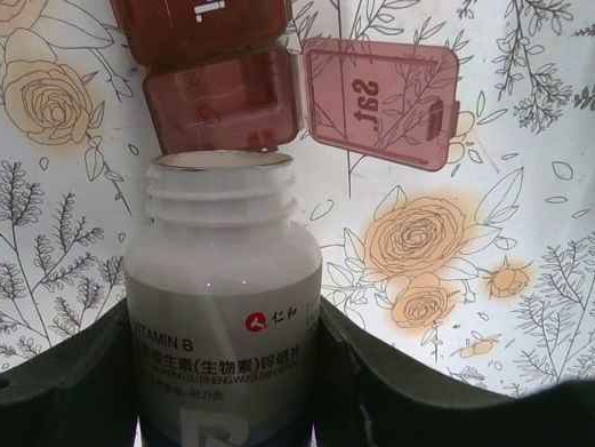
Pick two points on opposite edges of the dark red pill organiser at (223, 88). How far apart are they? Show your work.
True size: about 7.2 cm
Edge pixels: (131, 52), (457, 73)
Size in the image = sqrt((457 - 131)^2 + (73 - 52)^2) = 327 px
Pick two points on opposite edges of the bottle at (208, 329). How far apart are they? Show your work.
True size: about 4.4 cm
Edge pixels: (133, 329), (315, 329)
Size in the image = 315 - 133 = 182 px
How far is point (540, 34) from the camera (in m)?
0.134
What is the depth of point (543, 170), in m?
0.164
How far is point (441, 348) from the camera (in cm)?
22.3
